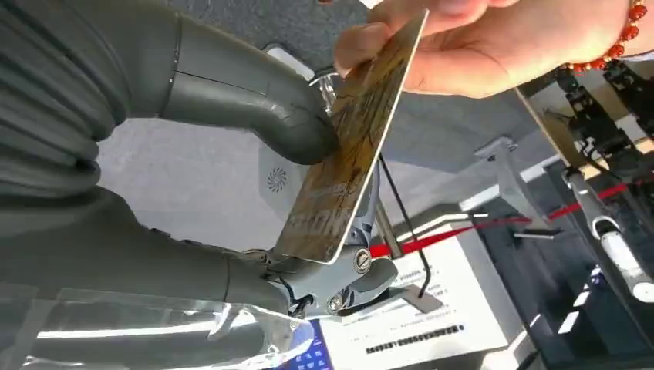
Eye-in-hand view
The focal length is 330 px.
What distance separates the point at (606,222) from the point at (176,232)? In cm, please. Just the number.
278.8
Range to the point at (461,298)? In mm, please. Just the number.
5072
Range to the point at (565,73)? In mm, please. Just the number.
1640
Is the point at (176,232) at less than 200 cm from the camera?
no
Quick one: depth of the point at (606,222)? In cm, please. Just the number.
148.6
